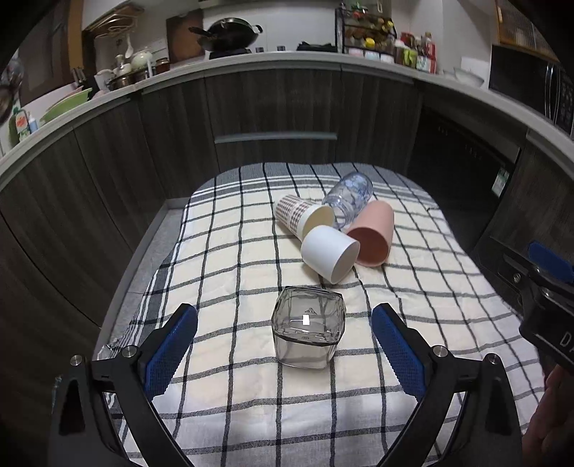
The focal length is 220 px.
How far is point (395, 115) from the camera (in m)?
0.809
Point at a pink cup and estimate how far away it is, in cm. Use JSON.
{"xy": [371, 229], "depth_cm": 28.5}
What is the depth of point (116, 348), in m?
0.208
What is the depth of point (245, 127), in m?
0.905
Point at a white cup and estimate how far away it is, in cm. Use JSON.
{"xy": [327, 250], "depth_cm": 27.6}
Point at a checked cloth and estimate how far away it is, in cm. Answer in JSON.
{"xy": [232, 406], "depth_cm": 18.9}
